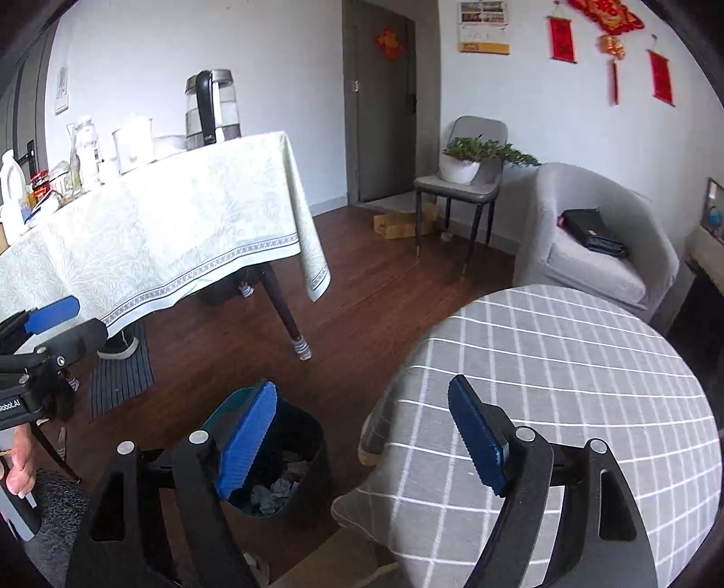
Operator: Could you estimate how far the spot at pixel [396, 537] is from the camera? Reply in plain English.
Robot: Depth: 0.13 metres.
Operator: depth from camera for the spot at pixel [470, 118]
Reply in plain English.
Robot: It's about 1.30 metres away.
Operator: Camera distance of the spot at pixel [552, 154]? Reply in plain English.
Robot: Approximately 1.10 metres.
